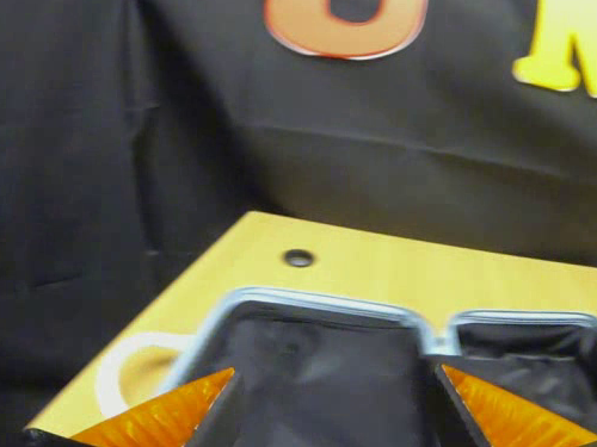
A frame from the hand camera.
What is the distance between the camera and the spot at pixel (226, 53) (cm)? Roughly is fine. 58 centimetres
Find the depth of the spot at pixel (393, 89). Measure in cm. Roughly is fine. 55 centimetres
Can you tell how far the spot at pixel (457, 222) is from the camera (cm)? Roughly is fine. 62 centimetres
What's the as-the-crow-flies distance from the spot at pixel (330, 130) to the spot at pixel (221, 30) (cm)? Roughly is fine. 28 centimetres
the spot at pixel (208, 409) vs the spot at pixel (330, 130), which is further away The spot at pixel (330, 130)
Looking at this photo, what's the depth of the spot at pixel (221, 30) (cm)? Roughly is fine. 57 centimetres
Judging from the image, how far is the spot at pixel (393, 89) from the spot at pixel (457, 222) (cm)? Roughly is fine. 28 centimetres
